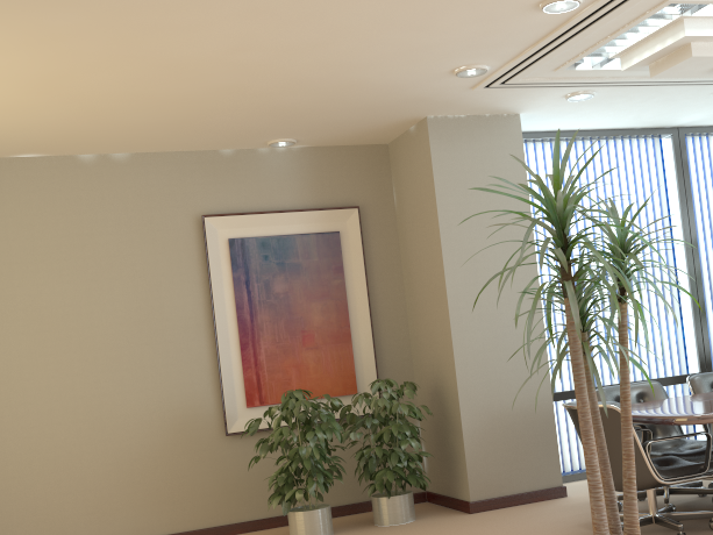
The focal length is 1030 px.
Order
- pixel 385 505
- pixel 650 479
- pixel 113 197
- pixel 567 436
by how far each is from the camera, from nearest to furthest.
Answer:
pixel 650 479
pixel 385 505
pixel 113 197
pixel 567 436

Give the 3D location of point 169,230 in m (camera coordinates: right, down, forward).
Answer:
(-1.45, -0.28, 8.16)

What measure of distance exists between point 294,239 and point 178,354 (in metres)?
1.31

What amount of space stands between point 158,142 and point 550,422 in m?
3.68

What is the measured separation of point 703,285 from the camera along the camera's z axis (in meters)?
9.39

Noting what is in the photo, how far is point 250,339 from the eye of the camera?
820cm

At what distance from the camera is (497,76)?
6.86 metres

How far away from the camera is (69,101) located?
6551 mm

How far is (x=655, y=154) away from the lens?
939cm

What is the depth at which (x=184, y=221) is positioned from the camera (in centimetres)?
820

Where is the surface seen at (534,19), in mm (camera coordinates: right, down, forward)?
(998, -1386, 5769)

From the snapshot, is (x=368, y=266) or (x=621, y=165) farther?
(x=621, y=165)

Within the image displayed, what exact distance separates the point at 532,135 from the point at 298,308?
253 cm

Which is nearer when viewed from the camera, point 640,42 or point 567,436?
point 640,42

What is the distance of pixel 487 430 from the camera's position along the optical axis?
305 inches

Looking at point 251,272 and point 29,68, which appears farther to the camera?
point 251,272

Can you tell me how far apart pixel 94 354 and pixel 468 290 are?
2.87m

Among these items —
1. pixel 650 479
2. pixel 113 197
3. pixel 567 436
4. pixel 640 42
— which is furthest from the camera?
pixel 567 436

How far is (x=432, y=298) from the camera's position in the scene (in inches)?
318

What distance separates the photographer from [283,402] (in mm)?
7274

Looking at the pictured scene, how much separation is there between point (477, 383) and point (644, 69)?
2.62 meters

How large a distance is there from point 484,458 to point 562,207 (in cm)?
423

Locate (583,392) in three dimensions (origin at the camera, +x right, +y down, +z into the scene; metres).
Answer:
(0.86, 0.48, 3.84)
